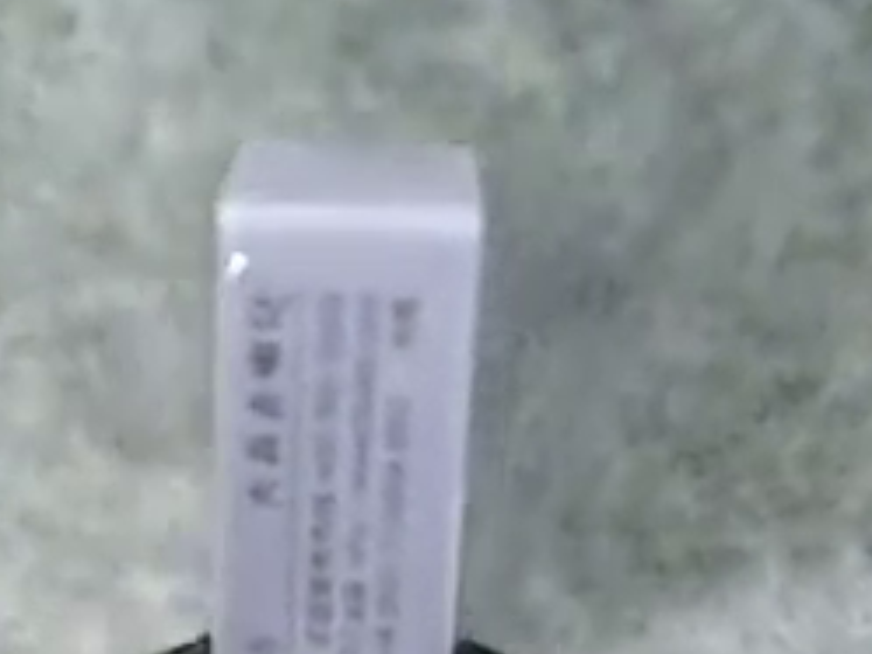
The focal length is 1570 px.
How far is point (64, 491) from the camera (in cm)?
14.6
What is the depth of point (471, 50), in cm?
12.7
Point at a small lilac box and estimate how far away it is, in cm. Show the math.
Location: (351, 487)
Edges: (214, 574), (456, 579)
Size in the image = √((456 - 214)² + (579 - 574)²) = 242 px
True size ≈ 1.7 cm
Depth = focal length · true size / size in the image = 1570 · 1.7 / 242 = 11.0 cm
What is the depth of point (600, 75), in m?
0.128
